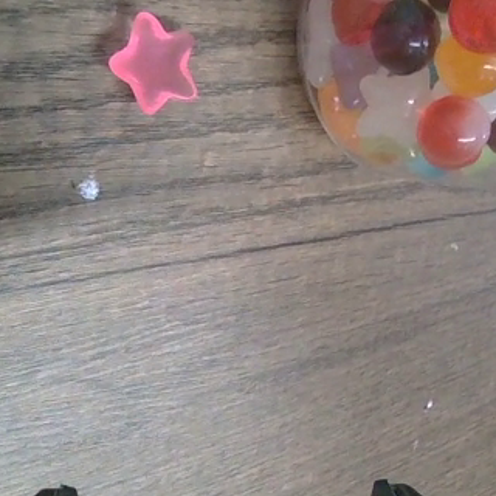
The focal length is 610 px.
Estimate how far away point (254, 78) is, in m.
0.155
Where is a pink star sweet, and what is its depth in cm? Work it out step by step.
Pixel: (152, 62)
Edge pixels: (124, 46), (197, 92)
Size in the image = sqrt((197 - 124)^2 + (92 - 46)^2) = 86 px
Physical size: about 1.9 cm
Distance = focal length * physical size / size in the image = 610 * 1.9 / 86 = 13.5 cm
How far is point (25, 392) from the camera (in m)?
0.146
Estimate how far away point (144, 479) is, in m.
0.171
